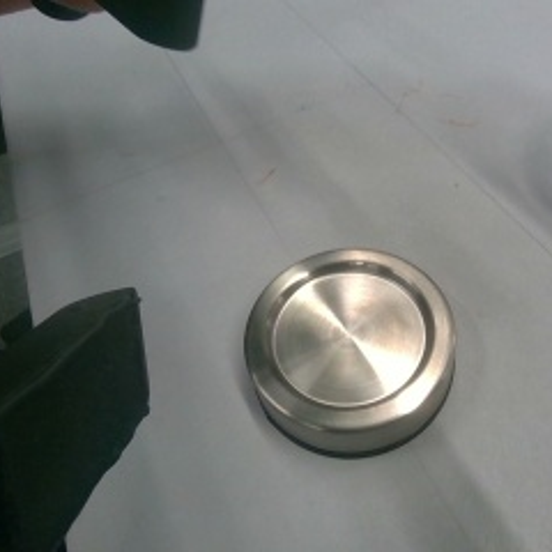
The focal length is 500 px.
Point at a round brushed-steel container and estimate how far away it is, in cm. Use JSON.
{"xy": [350, 339], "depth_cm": 16.9}
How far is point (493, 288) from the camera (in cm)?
19.6
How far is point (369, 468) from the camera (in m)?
0.160
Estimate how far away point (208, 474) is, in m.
0.163
